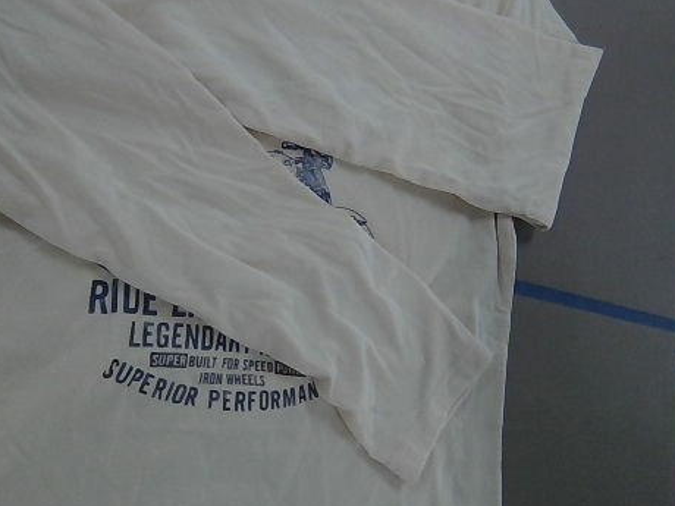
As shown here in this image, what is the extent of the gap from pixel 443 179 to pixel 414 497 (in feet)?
0.635

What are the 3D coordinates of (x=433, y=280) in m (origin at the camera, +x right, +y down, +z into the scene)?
(0.059, 0.017, 0.426)

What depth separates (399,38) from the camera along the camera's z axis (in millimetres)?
437

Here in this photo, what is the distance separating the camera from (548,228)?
47.4cm

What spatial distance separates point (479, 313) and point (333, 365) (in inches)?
4.56

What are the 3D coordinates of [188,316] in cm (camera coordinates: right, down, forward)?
(-7.5, 3.2, 34.1)

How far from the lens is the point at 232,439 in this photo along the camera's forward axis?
344mm

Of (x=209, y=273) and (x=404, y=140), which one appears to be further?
(x=404, y=140)

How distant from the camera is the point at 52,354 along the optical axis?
304 millimetres

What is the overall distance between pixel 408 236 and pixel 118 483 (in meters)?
0.217

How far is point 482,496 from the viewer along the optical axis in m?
0.424

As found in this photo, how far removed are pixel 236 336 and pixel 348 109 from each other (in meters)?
0.151

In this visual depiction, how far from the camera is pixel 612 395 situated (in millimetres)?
505

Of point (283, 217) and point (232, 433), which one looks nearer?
point (232, 433)

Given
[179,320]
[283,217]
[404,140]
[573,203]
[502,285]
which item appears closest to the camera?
[179,320]

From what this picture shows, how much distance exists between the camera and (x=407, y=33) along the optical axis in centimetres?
44.0

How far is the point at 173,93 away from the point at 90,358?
0.459 feet

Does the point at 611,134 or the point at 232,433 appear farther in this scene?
the point at 611,134

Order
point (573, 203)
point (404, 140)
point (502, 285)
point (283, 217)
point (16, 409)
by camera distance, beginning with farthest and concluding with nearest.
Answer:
point (573, 203), point (502, 285), point (404, 140), point (283, 217), point (16, 409)

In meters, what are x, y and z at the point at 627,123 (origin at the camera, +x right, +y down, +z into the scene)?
(0.228, -0.102, 0.554)

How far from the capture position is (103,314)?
31.8 cm

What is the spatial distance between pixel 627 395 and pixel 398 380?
0.702ft

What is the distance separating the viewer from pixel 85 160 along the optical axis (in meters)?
0.321
